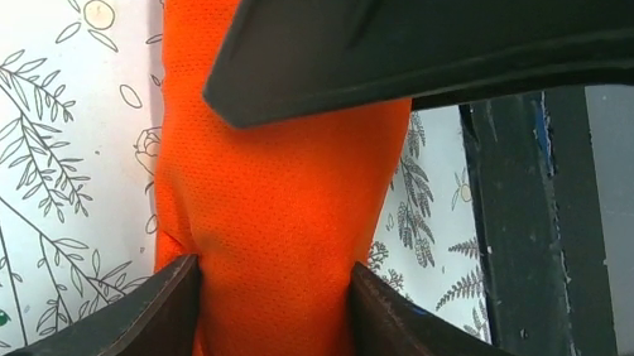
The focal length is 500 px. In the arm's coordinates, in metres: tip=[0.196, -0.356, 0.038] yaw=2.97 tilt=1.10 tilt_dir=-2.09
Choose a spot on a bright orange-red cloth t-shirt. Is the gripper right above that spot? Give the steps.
Bright orange-red cloth t-shirt: pixel (275, 205)
Going straight down, the gripper lands at: (268, 270)
Offset right in the picture ≈ -0.017 m
Offset up in the picture ≈ 0.015 m
Picture right, in the arm's axes = (cos(yaw), sin(yaw)) = (cos(2.97), sin(2.97)) = (-0.985, 0.171)
Picture up, in the arm's axes = (-sin(yaw), cos(yaw)) = (-0.171, -0.985)
Move = offset right × picture right + offset up × picture up = -0.017 × (-0.985, 0.171) + 0.015 × (-0.171, -0.985) = (0.014, -0.018) m
Target = tip + move = (0.196, -0.356) + (0.014, -0.018) = (0.210, -0.374) m
Distance to move = √(0.014² + (-0.018)²) = 0.023 m
Lined up (within 0.02 m)? 0.023 ≥ 0.02, so no
